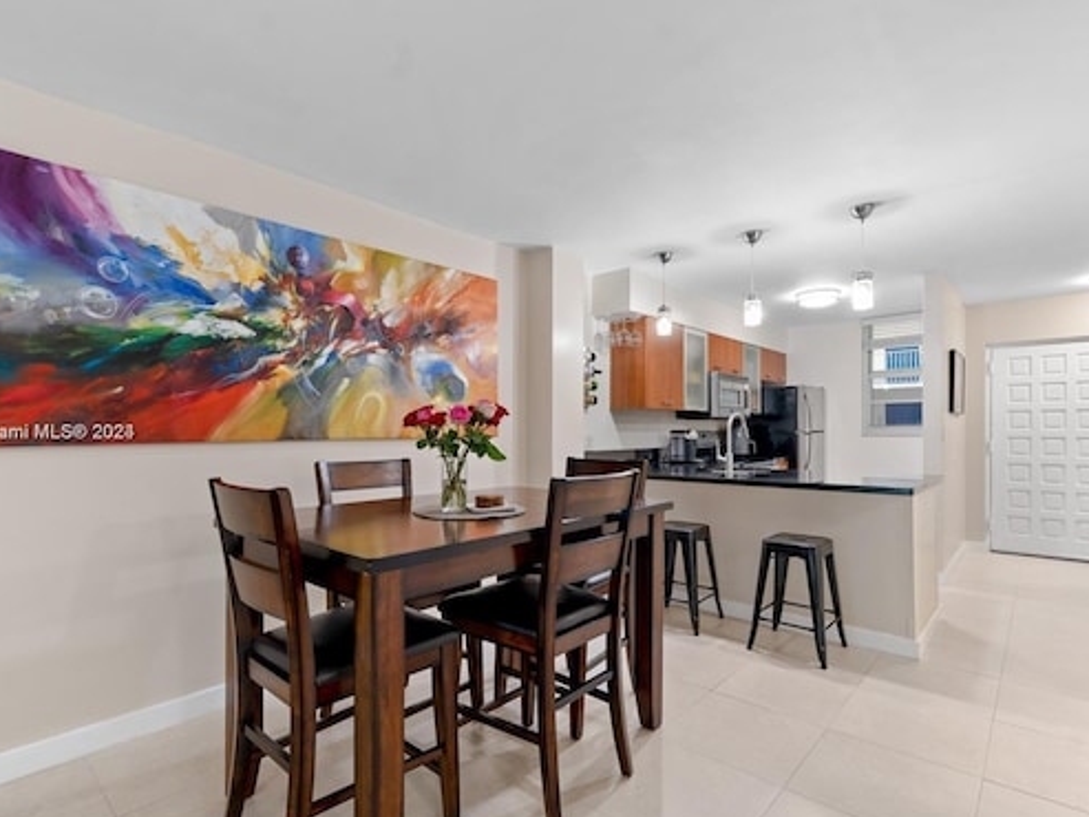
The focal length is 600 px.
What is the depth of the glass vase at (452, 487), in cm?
210.9
